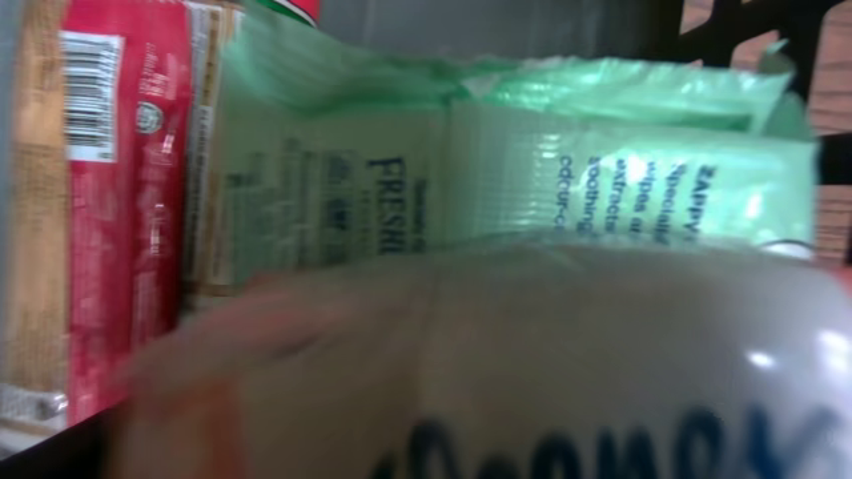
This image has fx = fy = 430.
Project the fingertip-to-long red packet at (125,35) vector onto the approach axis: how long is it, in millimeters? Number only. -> 50
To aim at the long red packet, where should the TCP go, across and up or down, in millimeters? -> 76 to the left, then 71 up
